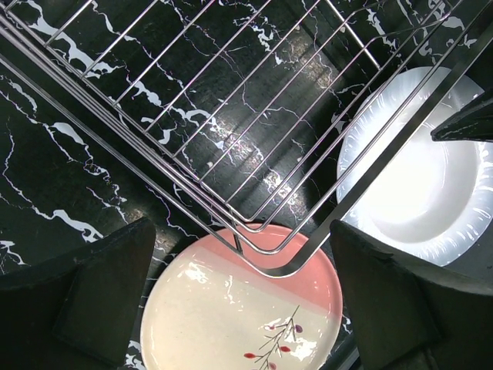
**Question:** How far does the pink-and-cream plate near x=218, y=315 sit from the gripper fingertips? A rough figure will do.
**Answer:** about 19 centimeters

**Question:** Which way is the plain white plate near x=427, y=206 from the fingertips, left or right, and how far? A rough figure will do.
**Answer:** 20 centimeters to the right

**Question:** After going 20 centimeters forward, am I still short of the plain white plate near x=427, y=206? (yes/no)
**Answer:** no

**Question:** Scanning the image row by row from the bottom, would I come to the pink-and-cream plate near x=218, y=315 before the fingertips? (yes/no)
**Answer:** yes

